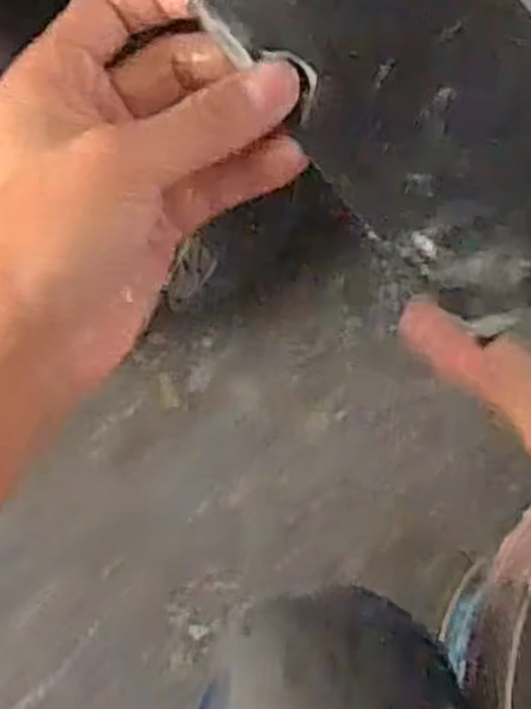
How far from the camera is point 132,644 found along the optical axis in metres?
0.834

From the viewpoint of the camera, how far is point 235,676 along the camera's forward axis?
427 mm

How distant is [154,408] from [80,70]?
1.990 ft

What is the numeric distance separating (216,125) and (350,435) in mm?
598

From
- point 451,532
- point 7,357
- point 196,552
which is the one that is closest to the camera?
point 7,357

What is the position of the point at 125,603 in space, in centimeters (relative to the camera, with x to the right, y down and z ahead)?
(-12.2, 21.6, 83.9)

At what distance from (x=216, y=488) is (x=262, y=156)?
1.997 feet

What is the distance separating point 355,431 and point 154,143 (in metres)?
0.608

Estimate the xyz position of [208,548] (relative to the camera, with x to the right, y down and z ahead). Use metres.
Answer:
(-0.050, 0.171, 0.844)

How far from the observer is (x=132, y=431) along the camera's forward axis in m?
0.856

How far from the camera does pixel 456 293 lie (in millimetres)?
255

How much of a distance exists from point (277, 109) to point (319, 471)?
0.603 meters

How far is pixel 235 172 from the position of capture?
27.7cm

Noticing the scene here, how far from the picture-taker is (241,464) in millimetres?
853

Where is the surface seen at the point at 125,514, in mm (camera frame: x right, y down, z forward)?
(-125, 141, 849)

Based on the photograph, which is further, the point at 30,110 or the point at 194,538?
the point at 194,538

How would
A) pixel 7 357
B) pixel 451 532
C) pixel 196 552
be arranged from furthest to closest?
1. pixel 196 552
2. pixel 451 532
3. pixel 7 357

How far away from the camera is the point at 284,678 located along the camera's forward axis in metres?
0.415

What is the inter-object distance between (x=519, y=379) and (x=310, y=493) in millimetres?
551

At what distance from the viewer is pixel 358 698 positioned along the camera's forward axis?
411mm

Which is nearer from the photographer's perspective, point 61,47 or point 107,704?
point 61,47

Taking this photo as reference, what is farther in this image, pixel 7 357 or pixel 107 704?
pixel 107 704

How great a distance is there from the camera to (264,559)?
83.5cm
